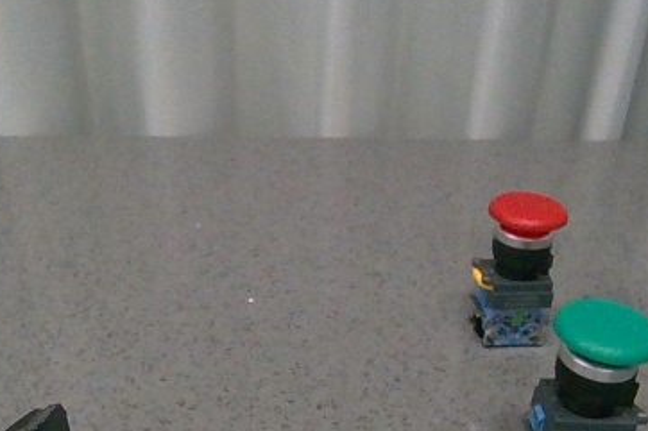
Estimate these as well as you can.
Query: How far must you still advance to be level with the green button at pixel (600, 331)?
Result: 5.1 inches
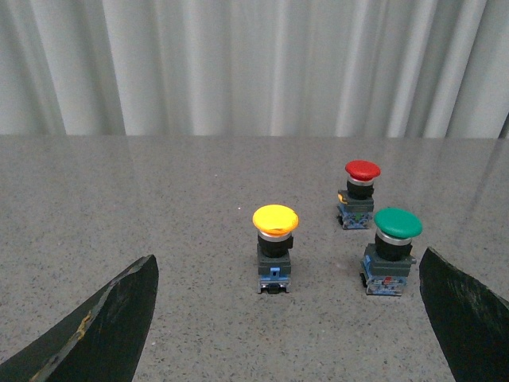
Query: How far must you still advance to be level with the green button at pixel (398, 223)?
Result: 5.1 inches
